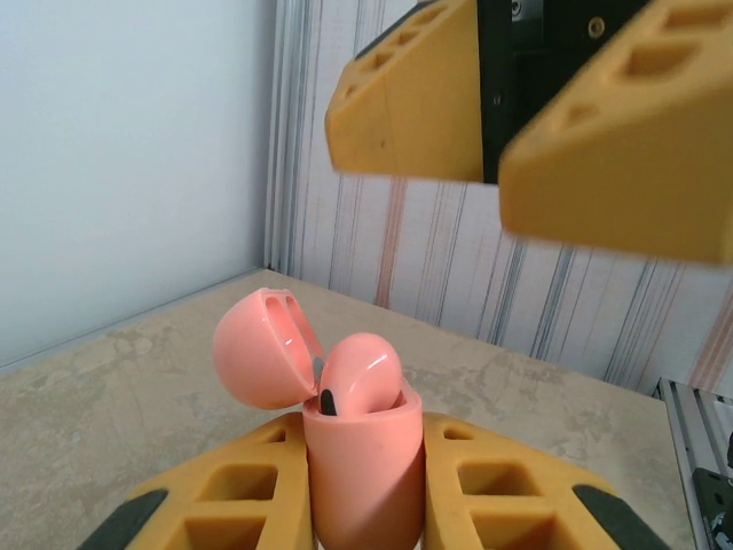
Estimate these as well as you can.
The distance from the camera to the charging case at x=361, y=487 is 2.9 inches.
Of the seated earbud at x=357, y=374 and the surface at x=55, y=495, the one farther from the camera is the surface at x=55, y=495.
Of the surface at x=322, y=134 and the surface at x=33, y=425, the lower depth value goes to the surface at x=33, y=425.
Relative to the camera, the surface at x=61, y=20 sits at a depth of 21.4 inches.
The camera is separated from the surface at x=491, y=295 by 30.2 inches.
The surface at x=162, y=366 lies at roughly 22.0 inches from the camera.
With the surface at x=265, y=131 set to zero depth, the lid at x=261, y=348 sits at -33.0 inches.
